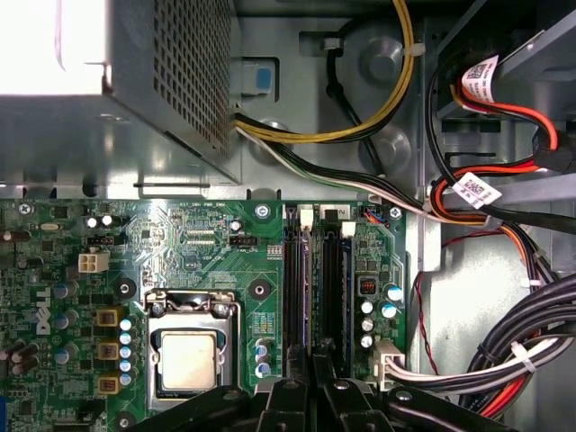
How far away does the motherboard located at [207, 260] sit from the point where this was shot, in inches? The camera is 7.7 inches from the motherboard located at [207, 260].
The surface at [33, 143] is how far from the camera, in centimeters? The camera is 9.3 centimeters from the surface at [33, 143].
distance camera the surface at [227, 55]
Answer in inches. Looks like 6.3 inches.
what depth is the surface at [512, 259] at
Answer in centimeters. That's 21.1 centimeters.
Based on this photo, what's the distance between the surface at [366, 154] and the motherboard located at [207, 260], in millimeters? About 108 millimeters apart.
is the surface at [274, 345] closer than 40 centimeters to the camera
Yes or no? Yes
